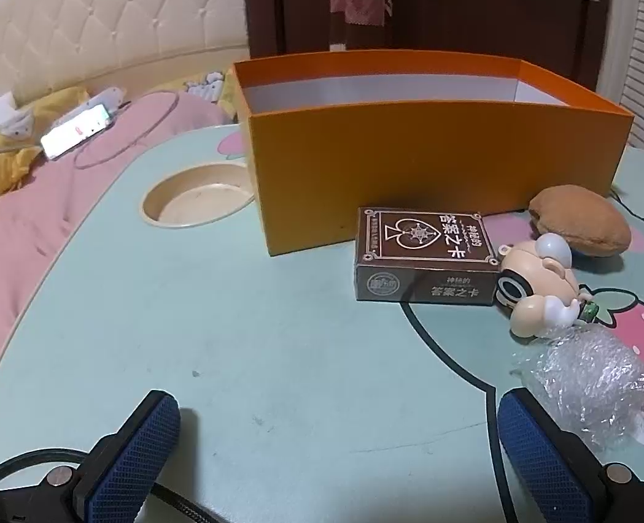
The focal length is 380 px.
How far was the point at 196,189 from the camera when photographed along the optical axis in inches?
9.60

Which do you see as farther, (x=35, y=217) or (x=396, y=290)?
(x=35, y=217)

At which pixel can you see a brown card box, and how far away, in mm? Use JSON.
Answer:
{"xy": [423, 255], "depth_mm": 134}

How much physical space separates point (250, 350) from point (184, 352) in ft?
0.08

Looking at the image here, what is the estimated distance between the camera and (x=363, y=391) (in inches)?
4.52

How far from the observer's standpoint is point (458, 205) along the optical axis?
178 millimetres

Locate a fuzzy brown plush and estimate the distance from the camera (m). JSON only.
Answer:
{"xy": [579, 227], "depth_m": 0.144}

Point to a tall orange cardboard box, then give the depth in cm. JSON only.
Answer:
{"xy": [432, 175], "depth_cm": 16.1}

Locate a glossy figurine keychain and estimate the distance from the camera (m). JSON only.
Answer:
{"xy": [539, 286], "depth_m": 0.117}

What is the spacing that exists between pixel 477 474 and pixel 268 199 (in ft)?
0.41

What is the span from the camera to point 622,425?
7.5cm

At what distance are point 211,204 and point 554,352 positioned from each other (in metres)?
0.20

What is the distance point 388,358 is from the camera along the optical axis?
4.88 inches

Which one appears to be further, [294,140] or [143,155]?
[143,155]

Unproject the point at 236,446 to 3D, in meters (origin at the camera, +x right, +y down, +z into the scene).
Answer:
(-0.026, 0.055, 0.101)

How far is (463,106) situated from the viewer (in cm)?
14.1

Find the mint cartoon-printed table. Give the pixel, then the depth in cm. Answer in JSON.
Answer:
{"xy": [248, 347], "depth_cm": 13.0}

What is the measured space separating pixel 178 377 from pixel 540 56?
34.85 inches

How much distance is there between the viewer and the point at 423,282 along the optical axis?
0.14 metres

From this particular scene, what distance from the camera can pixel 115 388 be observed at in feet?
0.38

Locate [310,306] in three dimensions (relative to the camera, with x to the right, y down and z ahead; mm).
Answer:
(-4, 17, 144)

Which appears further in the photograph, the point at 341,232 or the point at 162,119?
the point at 162,119
